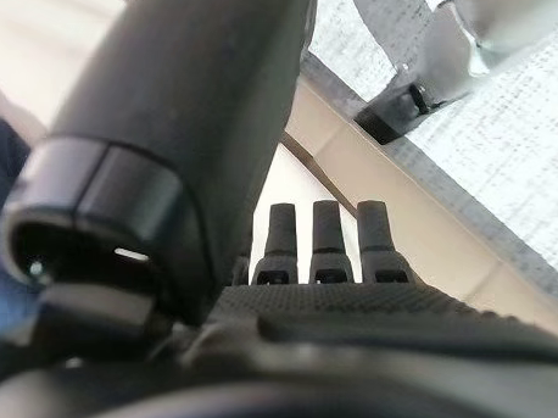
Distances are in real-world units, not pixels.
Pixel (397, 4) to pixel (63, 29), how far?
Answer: 44.7 cm
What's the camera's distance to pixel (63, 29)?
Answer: 36.8 cm
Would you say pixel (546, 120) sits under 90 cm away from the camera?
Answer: yes
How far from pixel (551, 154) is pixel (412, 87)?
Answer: 21.0 cm
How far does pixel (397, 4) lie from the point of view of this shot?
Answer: 54.0 cm
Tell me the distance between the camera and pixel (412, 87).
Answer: 52.3 cm
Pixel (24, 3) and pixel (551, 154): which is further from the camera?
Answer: pixel (551, 154)
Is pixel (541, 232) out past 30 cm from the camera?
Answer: yes
